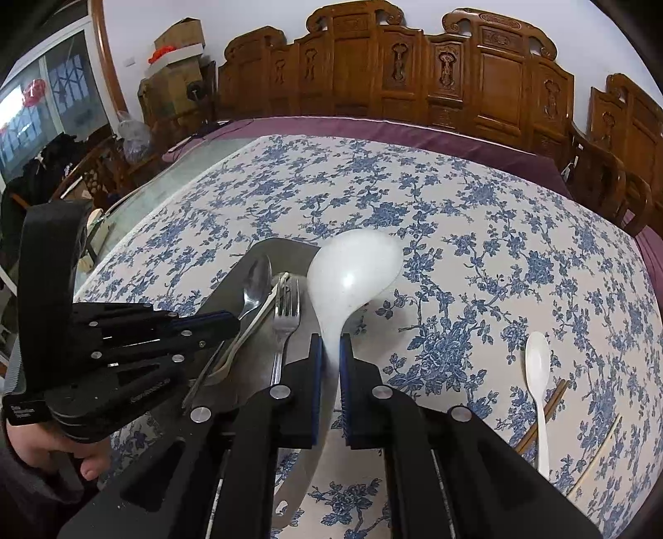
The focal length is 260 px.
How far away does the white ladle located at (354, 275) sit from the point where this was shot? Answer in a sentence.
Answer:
From the viewpoint of this photo, the white ladle located at (354, 275) is 12.1 cm away.
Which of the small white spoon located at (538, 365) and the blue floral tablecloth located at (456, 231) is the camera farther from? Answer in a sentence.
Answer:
Of the small white spoon located at (538, 365) and the blue floral tablecloth located at (456, 231), the more distant from the viewpoint is the blue floral tablecloth.
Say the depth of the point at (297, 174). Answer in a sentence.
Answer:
The depth of the point at (297, 174) is 45.6 cm.
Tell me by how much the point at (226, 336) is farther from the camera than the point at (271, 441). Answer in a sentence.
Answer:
From the camera, the point at (226, 336) is more distant than the point at (271, 441) by 11.5 cm.
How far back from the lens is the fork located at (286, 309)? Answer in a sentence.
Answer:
The fork located at (286, 309) has a depth from the camera of 25.9 cm.
